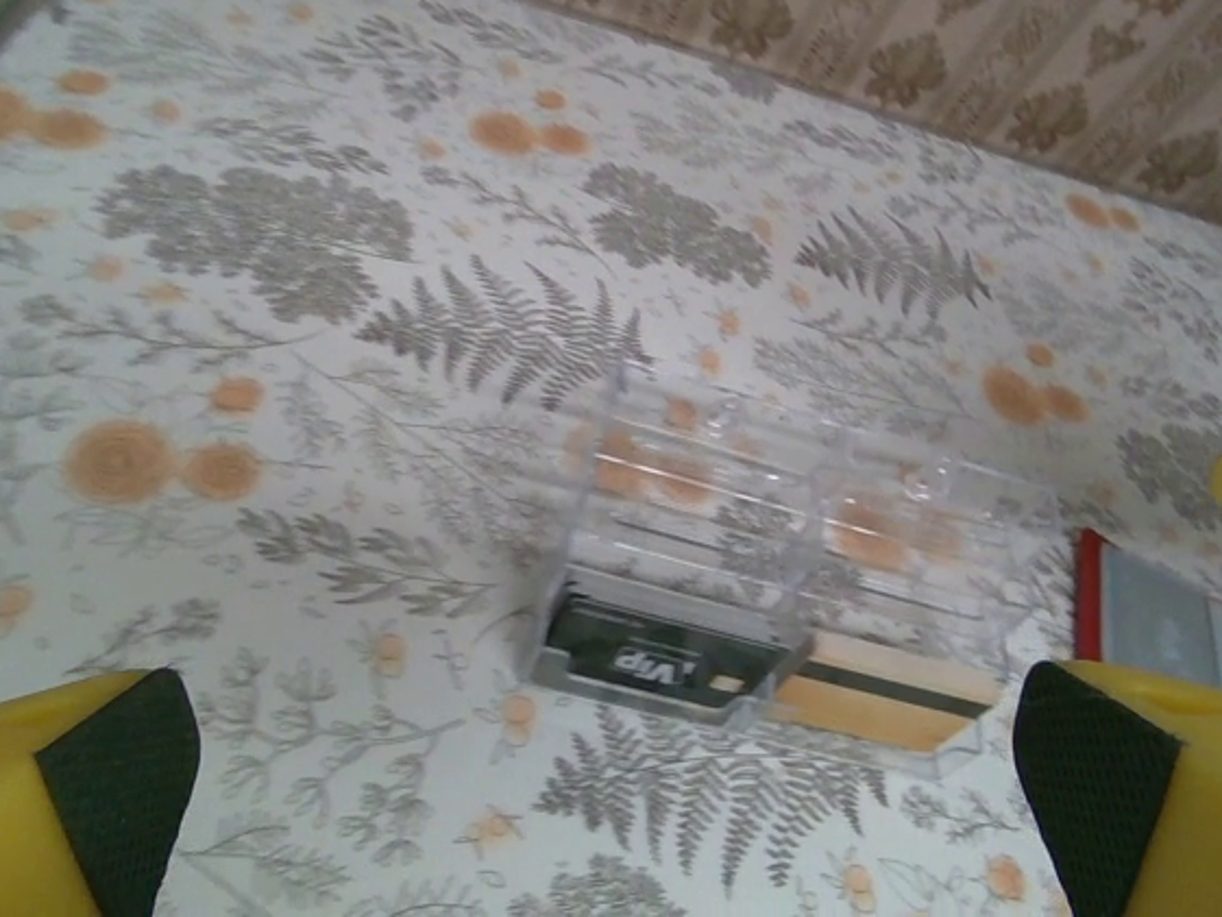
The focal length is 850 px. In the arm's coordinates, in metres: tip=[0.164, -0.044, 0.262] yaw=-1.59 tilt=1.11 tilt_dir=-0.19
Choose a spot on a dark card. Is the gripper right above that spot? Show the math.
Dark card: at (667, 656)
Where the gripper would land: (368, 908)
Error right in the picture ~ 0.101 m
Error up in the picture ~ 0.087 m
Picture right, in the arm's axes = (cos(yaw), sin(yaw)) = (cos(-1.59), sin(-1.59)) = (-0.019, -1.000)
Picture up, in the arm's axes = (-sin(yaw), cos(yaw)) = (1.000, -0.019)
Move = error right * picture right + error up * picture up = 0.101 * (-0.019, -1.000) + 0.087 * (1.000, -0.019) = (0.085, -0.103) m
Target = tip + move = (0.164, -0.044) + (0.085, -0.103) = (0.249, -0.147) m
Distance to move = sqrt(0.085**2 + (-0.103)**2) = 0.134 m
Lined up (within 0.02 m)? 0.134 >= 0.02, so no
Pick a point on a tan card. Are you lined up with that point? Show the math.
Tan card: at (885, 689)
Where the gripper would land: (368, 908)
Error right in the picture ~ 0.195 m
Error up in the picture ~ 0.079 m
Picture right, in the arm's axes = (cos(yaw), sin(yaw)) = (cos(-1.59), sin(-1.59)) = (-0.019, -1.000)
Picture up, in the arm's axes = (-sin(yaw), cos(yaw)) = (1.000, -0.019)
Move = error right * picture right + error up * picture up = 0.195 * (-0.019, -1.000) + 0.079 * (1.000, -0.019) = (0.075, -0.197) m
Target = tip + move = (0.164, -0.044) + (0.075, -0.197) = (0.239, -0.241) m
Distance to move = sqrt(0.075**2 + (-0.197)**2) = 0.211 m
Lined up (within 0.02 m)? 0.211 >= 0.02, so no
